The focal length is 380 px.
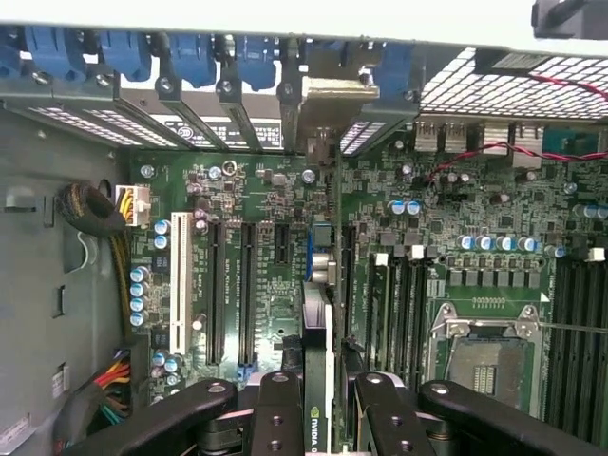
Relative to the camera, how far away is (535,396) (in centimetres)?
24.7

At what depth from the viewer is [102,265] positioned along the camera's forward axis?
21.4 cm

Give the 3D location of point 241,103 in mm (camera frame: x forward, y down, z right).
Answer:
(131, -45, -22)

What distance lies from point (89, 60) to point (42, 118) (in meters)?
0.04

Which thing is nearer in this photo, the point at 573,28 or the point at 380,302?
the point at 573,28

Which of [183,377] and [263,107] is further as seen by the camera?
[183,377]

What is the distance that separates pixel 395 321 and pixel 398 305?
0.01m

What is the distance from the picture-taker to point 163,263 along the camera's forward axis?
0.757ft

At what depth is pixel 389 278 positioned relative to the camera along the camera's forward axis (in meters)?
0.22

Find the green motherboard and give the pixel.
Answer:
(256, 191)

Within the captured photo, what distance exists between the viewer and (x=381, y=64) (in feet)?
0.37

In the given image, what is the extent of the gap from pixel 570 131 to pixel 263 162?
0.615 feet

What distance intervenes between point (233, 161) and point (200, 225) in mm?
45

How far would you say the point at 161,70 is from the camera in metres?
0.12

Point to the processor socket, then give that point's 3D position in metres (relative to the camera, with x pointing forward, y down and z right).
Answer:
(484, 355), at (0.244, 0.081, 0.120)

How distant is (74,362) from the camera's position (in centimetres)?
18.9

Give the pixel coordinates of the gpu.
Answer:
(320, 286)

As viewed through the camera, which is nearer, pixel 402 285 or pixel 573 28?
pixel 573 28

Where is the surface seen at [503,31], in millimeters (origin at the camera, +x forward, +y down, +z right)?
(86, -47, 46)

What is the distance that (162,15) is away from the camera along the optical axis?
8.2 cm
